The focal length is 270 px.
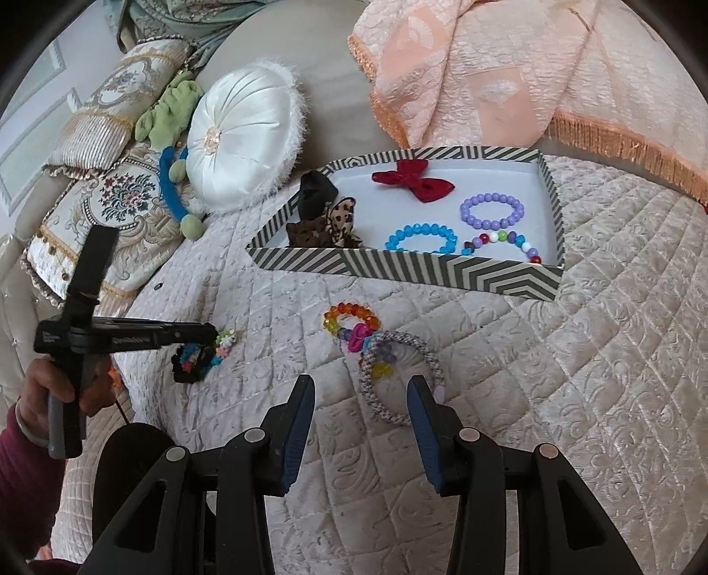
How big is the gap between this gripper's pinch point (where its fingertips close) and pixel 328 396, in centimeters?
6.3

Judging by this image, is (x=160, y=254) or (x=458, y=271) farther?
(x=160, y=254)

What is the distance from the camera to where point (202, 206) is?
24.14 inches

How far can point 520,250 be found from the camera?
204 millimetres

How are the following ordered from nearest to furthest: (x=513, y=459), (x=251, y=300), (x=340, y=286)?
(x=513, y=459), (x=340, y=286), (x=251, y=300)

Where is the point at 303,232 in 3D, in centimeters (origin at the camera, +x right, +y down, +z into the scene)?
(-5.8, -9.0, 28.7)

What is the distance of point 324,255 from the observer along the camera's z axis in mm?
247

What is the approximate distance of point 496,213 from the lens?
24.3 centimetres

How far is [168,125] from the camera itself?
528 mm

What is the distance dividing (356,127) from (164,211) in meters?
0.523

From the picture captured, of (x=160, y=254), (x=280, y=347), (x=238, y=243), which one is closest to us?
(x=280, y=347)

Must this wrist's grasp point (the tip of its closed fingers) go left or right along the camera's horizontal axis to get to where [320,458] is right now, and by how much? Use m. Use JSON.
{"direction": "left", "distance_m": 0.024}

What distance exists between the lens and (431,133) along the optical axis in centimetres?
38.6

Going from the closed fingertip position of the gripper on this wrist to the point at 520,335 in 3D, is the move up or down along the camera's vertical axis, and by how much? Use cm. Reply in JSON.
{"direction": "up", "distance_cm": 2.1}

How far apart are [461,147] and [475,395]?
317 mm

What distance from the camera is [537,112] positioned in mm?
244

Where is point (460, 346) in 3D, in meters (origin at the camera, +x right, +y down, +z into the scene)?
(0.071, 0.022, 0.176)

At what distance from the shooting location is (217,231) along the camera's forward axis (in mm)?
513

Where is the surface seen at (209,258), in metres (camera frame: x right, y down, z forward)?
(-0.262, -0.100, 0.431)

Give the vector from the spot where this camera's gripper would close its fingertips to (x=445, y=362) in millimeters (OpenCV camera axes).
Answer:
(58, -4, 43)

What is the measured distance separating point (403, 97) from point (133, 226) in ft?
2.215

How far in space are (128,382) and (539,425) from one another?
57.6cm

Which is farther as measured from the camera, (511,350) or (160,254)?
(160,254)

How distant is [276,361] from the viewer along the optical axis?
0.730ft

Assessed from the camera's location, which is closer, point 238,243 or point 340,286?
point 340,286

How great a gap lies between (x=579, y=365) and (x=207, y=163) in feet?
2.354

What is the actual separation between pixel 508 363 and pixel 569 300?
78 millimetres
